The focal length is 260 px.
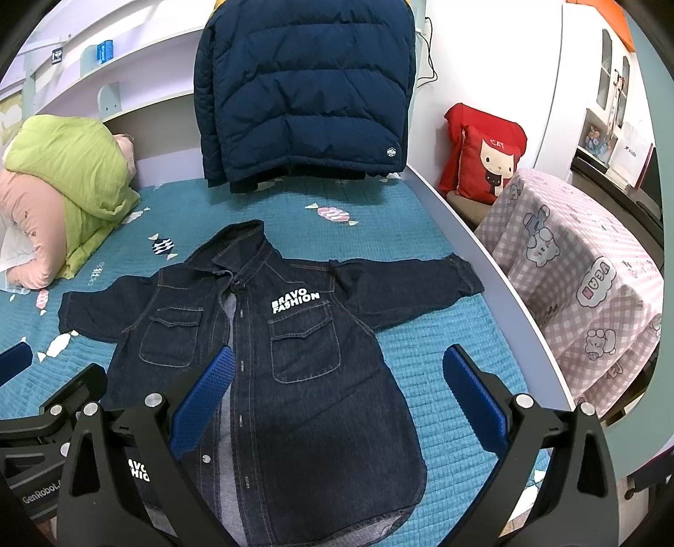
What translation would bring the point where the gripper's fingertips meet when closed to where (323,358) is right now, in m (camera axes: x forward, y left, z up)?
(0.267, 0.021, -0.096)

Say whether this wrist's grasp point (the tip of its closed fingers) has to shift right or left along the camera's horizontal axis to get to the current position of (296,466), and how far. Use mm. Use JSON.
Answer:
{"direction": "left", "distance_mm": 54}

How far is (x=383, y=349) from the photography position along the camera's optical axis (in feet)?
1.421

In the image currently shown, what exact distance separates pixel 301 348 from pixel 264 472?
0.698 ft

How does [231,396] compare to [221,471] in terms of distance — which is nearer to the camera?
[221,471]

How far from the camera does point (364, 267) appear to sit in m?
0.526

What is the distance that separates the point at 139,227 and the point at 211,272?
458 mm

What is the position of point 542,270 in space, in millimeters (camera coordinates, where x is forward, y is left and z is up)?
(390, -404, 8)

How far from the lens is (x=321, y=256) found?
61.0 centimetres

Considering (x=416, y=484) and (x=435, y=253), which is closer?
(x=416, y=484)

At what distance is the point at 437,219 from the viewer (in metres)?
0.721

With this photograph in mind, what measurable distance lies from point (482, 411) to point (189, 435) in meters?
0.102

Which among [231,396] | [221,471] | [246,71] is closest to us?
[221,471]

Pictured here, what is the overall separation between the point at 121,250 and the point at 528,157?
187.6cm

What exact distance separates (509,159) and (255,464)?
1300 mm

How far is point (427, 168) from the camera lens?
43.13 inches

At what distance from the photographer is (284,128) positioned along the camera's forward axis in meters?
0.602

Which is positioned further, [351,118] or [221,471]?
[351,118]

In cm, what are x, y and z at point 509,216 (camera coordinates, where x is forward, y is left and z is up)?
(48.6, -39.6, 13.4)

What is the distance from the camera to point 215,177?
655mm

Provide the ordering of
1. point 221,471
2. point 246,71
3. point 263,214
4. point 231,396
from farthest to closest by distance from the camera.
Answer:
1. point 263,214
2. point 246,71
3. point 231,396
4. point 221,471

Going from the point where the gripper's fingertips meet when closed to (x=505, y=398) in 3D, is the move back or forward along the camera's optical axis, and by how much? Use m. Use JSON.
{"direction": "back", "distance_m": 0.061}

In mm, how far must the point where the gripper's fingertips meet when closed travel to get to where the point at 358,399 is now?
267

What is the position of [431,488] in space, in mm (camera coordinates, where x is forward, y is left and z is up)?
(261, -137, -309)

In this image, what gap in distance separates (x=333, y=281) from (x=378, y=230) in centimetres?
24.2

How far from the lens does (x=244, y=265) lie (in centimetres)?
50.7

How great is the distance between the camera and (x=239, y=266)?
1.647 feet
